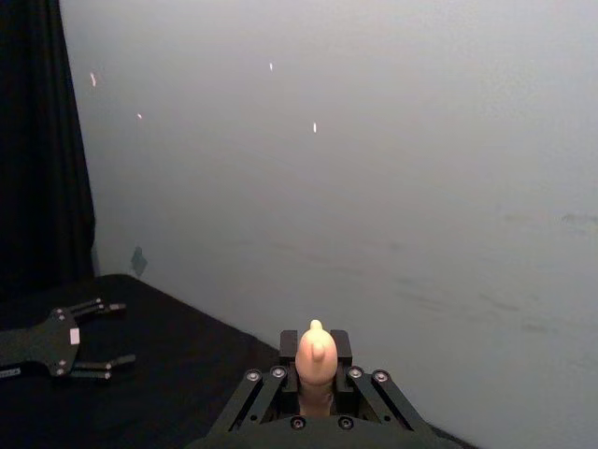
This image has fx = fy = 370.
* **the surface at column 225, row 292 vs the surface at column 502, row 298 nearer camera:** The surface at column 502, row 298.
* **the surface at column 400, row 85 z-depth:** 41.9 centimeters.
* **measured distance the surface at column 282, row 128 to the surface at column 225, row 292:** 31.9 centimeters.
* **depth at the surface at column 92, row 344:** 60.5 centimeters.
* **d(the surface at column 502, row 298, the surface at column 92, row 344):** 61.1 centimeters.
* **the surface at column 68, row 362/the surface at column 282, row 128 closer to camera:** The surface at column 68, row 362.
